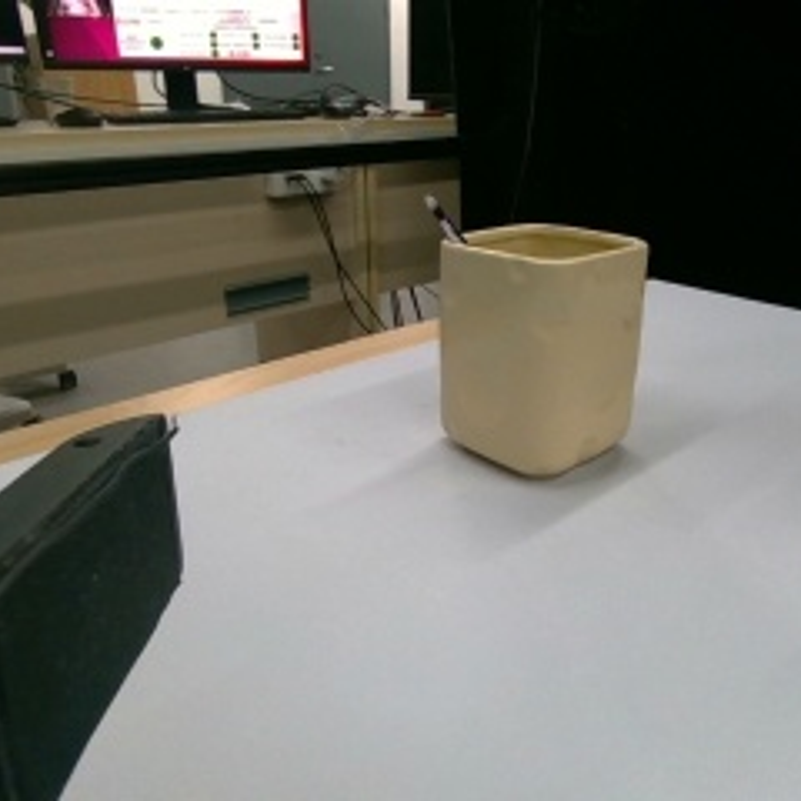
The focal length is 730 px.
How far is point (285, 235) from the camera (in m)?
1.58
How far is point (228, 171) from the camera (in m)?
1.17
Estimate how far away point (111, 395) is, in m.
2.02
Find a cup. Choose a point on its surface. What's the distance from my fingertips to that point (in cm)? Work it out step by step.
Where the fingertips would meet: pixel (489, 448), depth ≈ 11.4 cm
Cup: pixel (542, 282), depth ≈ 31.2 cm
Ahead = object depth − fingertip depth = 31.2 − 11.4 = 19.8 cm
Right of the fingertips ≈ 3.9 cm
Down from the fingertips ≈ -5.9 cm
Total distance = √(ahead² + right² + down²) = √(19.8² + 3.9² + (-5.9)²) = 21.0 cm
